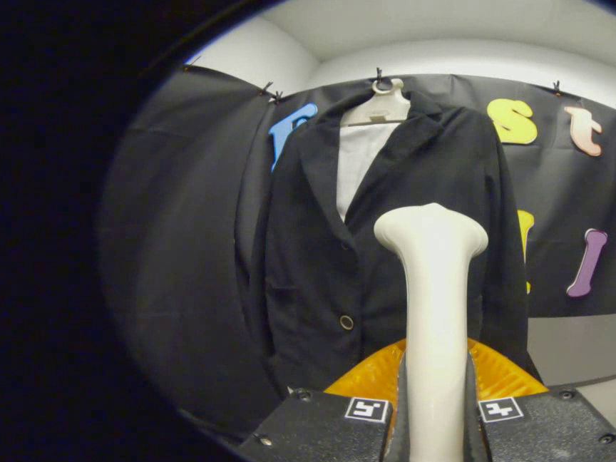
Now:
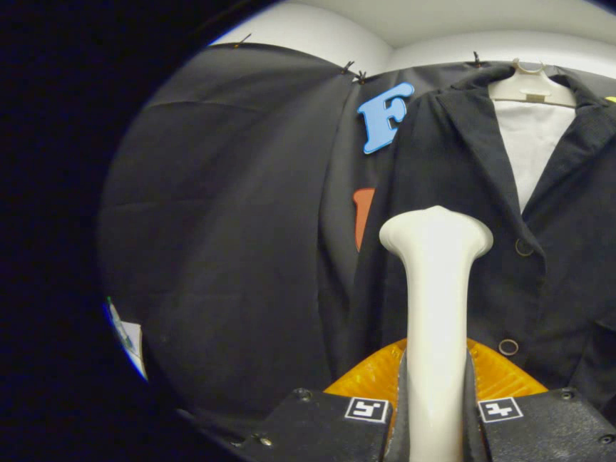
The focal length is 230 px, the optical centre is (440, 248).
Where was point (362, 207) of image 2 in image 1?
hidden
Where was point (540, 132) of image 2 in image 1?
[369, 150]
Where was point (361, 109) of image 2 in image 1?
[271, 130]
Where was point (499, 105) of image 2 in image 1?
[344, 131]
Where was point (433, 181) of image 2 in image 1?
[288, 201]
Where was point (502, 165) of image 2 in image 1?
[326, 186]
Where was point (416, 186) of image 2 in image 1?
[280, 206]
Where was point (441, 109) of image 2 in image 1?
[298, 144]
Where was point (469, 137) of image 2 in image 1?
[308, 167]
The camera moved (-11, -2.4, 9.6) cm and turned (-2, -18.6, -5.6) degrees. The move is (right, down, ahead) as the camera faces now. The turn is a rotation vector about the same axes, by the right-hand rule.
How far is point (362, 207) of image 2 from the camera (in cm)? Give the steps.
Match in image 1: hidden, so can't triangulate
Depth by eye ≈ 69.4 cm
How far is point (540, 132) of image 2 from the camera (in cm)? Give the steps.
Match in image 1: (369, 150)
Lens distortion: too large to triangulate
Depth by eye ≈ 22.3 cm
